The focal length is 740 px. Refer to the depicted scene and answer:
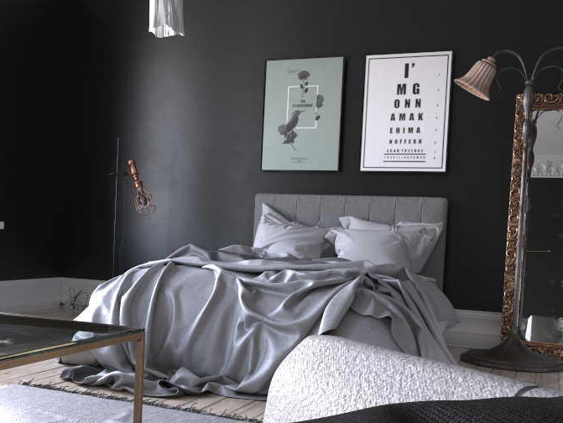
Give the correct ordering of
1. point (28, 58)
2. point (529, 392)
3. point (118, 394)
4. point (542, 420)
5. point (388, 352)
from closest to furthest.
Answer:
point (542, 420) < point (529, 392) < point (388, 352) < point (118, 394) < point (28, 58)

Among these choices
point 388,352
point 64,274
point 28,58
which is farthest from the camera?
point 64,274

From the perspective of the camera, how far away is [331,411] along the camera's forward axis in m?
0.78

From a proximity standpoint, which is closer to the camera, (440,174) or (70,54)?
(440,174)

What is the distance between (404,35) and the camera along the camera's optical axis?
693 cm

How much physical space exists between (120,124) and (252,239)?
194 centimetres

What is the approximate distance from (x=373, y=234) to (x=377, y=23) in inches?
80.4

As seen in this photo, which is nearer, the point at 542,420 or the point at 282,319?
the point at 542,420

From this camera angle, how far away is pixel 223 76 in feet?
24.6

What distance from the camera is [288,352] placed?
4086 mm

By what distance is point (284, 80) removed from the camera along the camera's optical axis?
285 inches

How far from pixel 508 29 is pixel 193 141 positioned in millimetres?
3093

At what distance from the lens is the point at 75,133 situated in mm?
8076

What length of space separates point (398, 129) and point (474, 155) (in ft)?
2.28

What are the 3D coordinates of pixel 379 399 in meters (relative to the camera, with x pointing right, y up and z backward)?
(0.10, -0.19, -0.74)

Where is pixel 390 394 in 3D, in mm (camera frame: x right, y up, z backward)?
(107, -179, -730)

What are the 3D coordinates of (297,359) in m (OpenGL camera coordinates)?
(0.02, -0.18, -0.90)

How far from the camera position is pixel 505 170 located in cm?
659

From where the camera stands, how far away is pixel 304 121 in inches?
282

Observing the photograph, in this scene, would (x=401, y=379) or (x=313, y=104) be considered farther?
(x=313, y=104)

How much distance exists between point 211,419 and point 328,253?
3.38m

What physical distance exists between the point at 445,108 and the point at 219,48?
2331mm

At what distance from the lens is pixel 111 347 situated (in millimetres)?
4334
